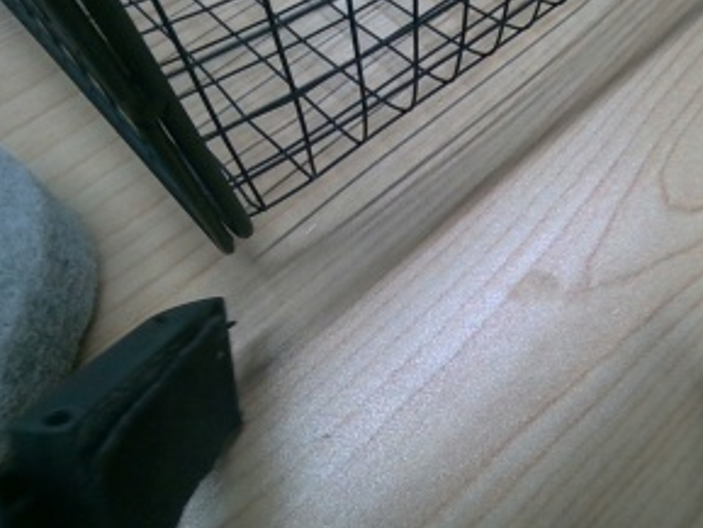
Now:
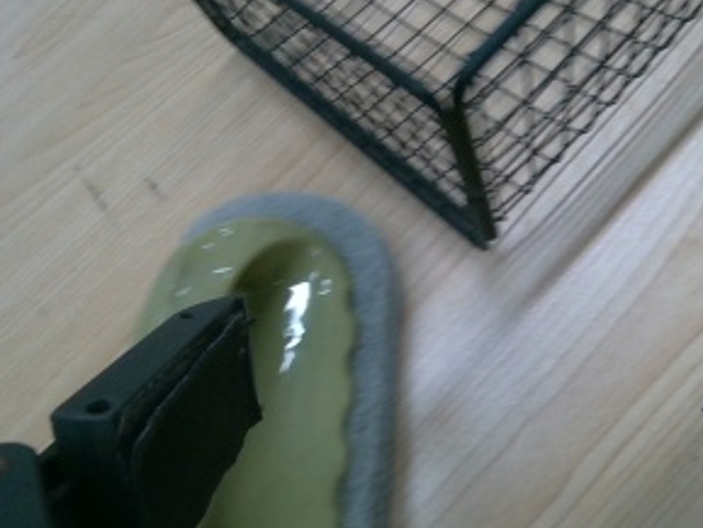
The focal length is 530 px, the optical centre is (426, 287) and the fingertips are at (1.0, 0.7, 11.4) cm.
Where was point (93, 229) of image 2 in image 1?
out of view
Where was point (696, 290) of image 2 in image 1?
[544, 346]
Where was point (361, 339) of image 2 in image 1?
out of view
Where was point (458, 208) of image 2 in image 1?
[188, 178]
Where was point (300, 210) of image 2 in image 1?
out of view
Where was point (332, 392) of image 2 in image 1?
out of view
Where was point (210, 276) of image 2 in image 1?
out of view
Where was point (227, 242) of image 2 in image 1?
out of view
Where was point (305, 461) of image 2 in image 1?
out of view
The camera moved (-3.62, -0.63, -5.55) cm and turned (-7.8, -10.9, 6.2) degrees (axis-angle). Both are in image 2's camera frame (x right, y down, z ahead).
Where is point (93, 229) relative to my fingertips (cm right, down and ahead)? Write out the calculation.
Same point in image 1: out of view, so can't triangulate
Depth by eye ≈ 20.8 cm
Right of the camera = (x - centre x) * depth / focal length = (93 - 426) * 20.8 / 530 = -13.1 cm
Down from the camera = (y - centre y) * depth / focal length = (229 - 287) * 20.8 / 530 = -2.3 cm
From the fingertips = (right, down, depth) - fingertips = (-13.1, -2.3, 20.8) - (1.0, 0.7, 11.4) = (-14.1, -3.0, 9.4) cm
Between the fingers? no
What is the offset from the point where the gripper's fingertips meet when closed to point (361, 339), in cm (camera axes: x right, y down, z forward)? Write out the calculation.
Same point in image 1: out of view, so can't triangulate
Depth by eye ≈ 14.8 cm
Right of the camera = (x - centre x) * depth / focal length = (361 - 426) * 14.8 / 530 = -1.8 cm
Down from the camera = (y - centre y) * depth / focal length = (339 - 287) * 14.8 / 530 = 1.5 cm
From the fingertips = (right, down, depth) - fingertips = (-1.8, 1.5, 14.8) - (1.0, 0.7, 11.4) = (-2.8, 0.8, 3.4) cm
Between the fingers? no
